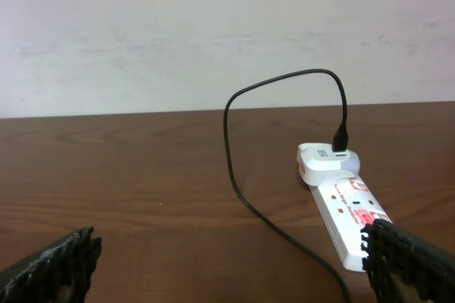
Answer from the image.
Prompt: How much do the fingers need to go left or right to get in line with the white power strip? Answer in a sentence.
Response: To be in line with the white power strip, the fingertips should slide 0.135 m right.

Prompt: How far in the gripper's pointing direction does the white power strip lie beyond the fingertips? Answer in a sentence.
Response: The along-axis distance from the fingertips to the white power strip works out to 0.174 m.

